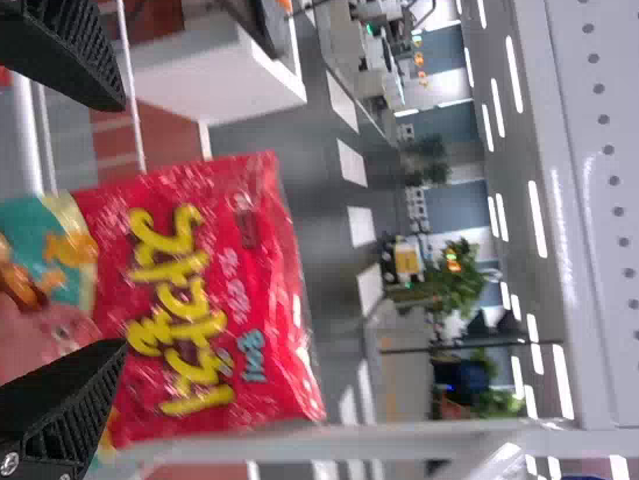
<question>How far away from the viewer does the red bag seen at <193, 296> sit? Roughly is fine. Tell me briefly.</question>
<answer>About 265 mm from the camera.</answer>
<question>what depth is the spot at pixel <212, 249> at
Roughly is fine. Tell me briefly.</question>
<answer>277 mm from the camera.</answer>
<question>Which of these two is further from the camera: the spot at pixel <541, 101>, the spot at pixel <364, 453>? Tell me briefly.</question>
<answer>It would be the spot at pixel <364, 453>.</answer>
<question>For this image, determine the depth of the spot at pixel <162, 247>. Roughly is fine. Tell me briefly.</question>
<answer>Close to 270 mm.</answer>
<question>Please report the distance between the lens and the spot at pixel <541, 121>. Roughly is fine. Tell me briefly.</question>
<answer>Its depth is about 241 mm.</answer>
